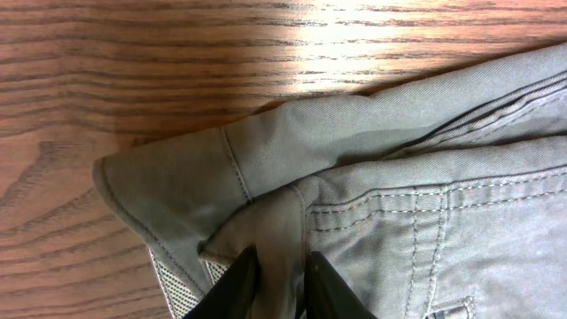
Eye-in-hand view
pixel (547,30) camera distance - 10.1 centimeters
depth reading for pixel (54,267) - 11.3 centimeters
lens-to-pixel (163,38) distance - 8.9 centimeters
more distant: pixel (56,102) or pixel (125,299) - pixel (125,299)
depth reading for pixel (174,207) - 10.3 centimeters
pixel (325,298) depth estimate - 6.0 centimeters
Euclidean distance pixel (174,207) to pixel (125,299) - 5.5 centimeters
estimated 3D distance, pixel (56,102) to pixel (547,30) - 16.9 centimeters
